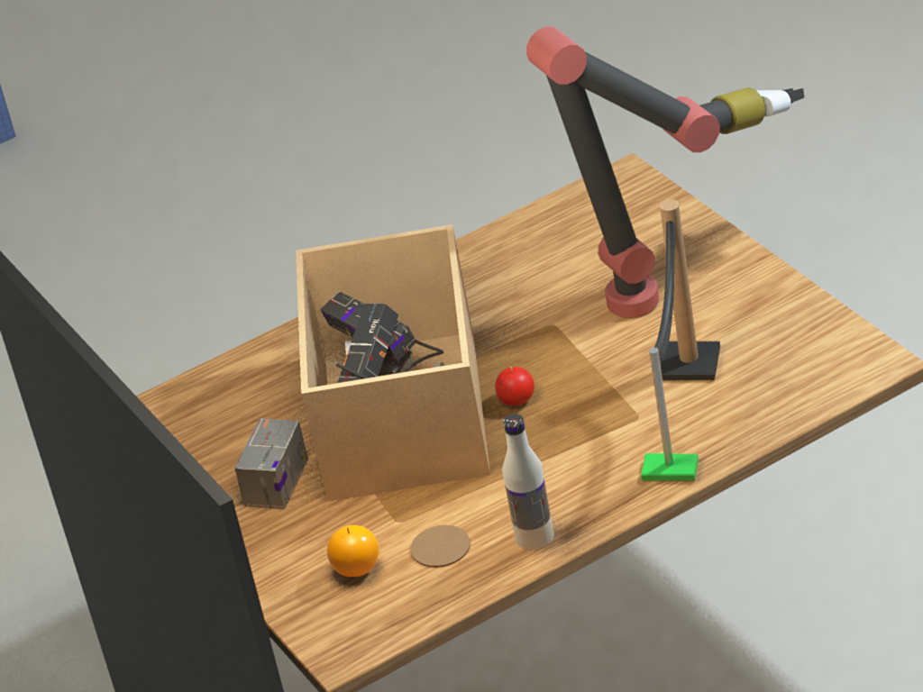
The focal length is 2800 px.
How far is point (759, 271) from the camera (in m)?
4.715
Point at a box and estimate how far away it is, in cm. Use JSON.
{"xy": [271, 463], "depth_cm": 438.0}
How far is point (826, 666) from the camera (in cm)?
492.6
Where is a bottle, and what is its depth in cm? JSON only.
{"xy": [525, 488], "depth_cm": 417.7}
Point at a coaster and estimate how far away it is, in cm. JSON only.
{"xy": [440, 546], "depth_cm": 428.3}
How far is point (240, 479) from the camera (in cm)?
439.9
